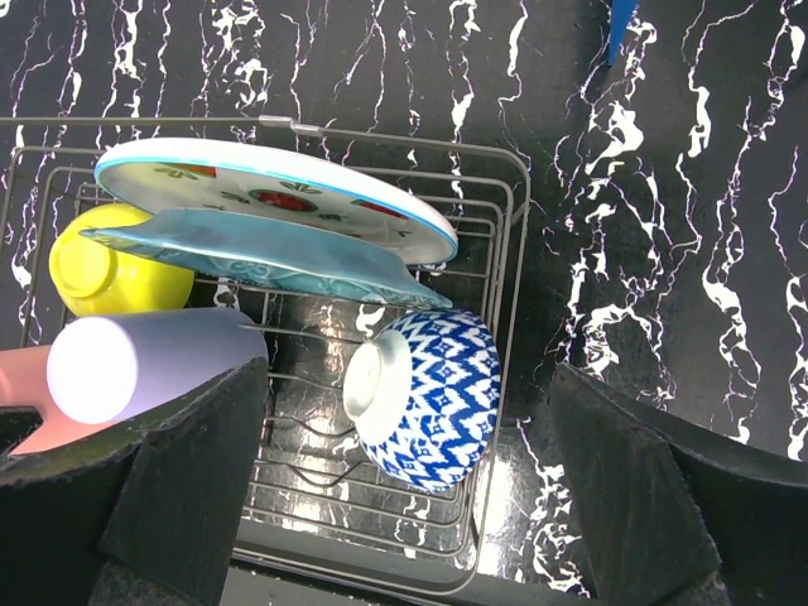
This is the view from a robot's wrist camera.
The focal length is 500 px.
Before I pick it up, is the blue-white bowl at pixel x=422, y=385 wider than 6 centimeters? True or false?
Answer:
true
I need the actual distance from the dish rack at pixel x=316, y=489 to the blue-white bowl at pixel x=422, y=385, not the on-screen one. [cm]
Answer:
The real-world distance between the dish rack at pixel x=316, y=489 and the blue-white bowl at pixel x=422, y=385 is approximately 19.2 centimeters.
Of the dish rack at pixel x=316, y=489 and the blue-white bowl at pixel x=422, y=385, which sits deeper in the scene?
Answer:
Between the dish rack at pixel x=316, y=489 and the blue-white bowl at pixel x=422, y=385, the object deeper in the scene is the dish rack.
